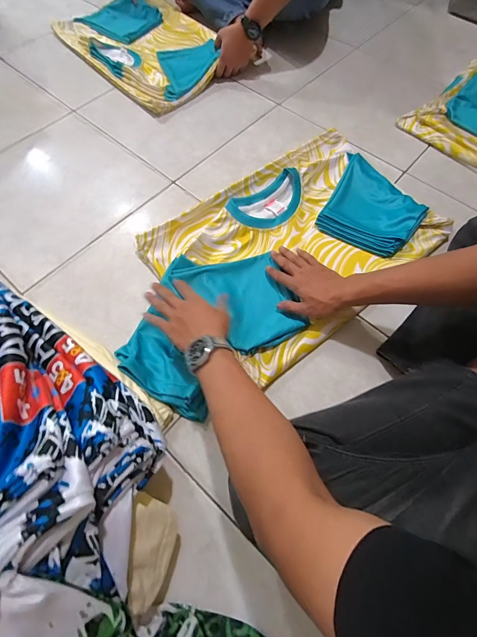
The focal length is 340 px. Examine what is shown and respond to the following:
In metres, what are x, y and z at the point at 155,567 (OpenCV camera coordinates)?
(-0.096, 0.288, 0.442)

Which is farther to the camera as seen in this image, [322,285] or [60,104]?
[60,104]

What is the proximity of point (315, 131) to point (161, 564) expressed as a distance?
0.94m

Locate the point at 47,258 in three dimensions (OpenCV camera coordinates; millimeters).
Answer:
(-381, -126, 706)

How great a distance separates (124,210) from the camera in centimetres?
75.4

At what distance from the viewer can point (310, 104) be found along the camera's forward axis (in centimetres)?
88.0

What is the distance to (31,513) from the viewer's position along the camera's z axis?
1.060 ft

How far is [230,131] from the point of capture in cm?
85.2

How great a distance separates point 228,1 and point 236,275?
0.94m

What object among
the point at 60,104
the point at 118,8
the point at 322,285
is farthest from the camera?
the point at 118,8

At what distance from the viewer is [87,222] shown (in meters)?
0.74

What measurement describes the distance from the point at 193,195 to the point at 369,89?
0.64 metres

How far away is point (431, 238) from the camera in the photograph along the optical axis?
669 millimetres

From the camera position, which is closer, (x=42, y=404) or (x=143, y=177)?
(x=42, y=404)

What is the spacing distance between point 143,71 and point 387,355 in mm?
997

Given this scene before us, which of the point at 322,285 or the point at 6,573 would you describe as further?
the point at 322,285

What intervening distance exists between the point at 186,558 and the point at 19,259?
0.61 meters

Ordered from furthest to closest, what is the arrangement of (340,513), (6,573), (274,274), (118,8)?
(118,8), (274,274), (6,573), (340,513)

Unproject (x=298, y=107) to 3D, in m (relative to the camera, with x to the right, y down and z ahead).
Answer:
(0.166, -0.584, 0.878)

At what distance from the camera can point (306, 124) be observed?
86.2 cm

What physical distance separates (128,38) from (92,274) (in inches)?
33.92

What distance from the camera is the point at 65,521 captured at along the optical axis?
0.32 metres

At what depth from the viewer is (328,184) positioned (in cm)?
74.9
